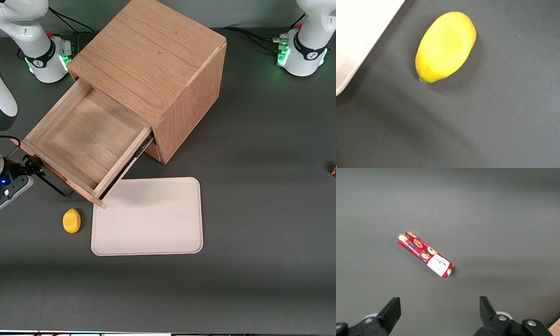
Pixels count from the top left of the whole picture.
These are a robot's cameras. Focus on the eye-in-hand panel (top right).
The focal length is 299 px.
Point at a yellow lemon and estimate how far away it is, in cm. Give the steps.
Pixel: (446, 46)
Edge pixels: (424, 81), (465, 13)
Apparent span = sqrt((465 - 424)^2 + (81 - 13)^2) = 79 px
Real span: about 8.7 cm
Depth = focal length * real span / apparent span = 299 * 8.7 / 79 = 32.9 cm
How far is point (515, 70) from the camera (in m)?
0.353
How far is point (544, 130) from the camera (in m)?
0.359
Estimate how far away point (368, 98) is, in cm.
38.0
